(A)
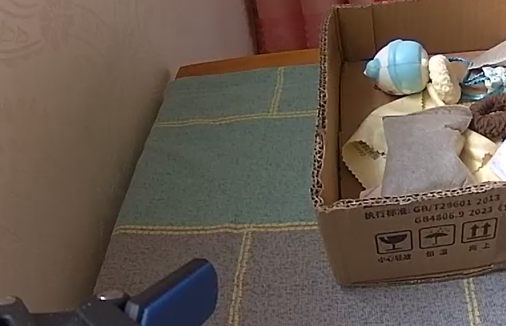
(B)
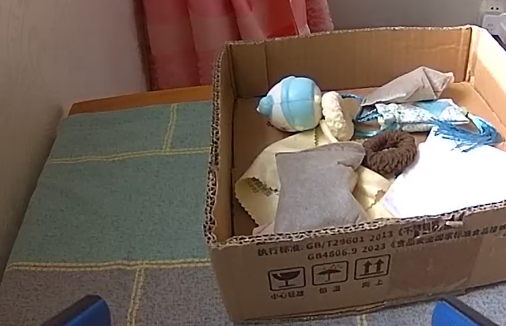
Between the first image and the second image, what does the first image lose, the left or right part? Right
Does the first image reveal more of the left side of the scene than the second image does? Yes
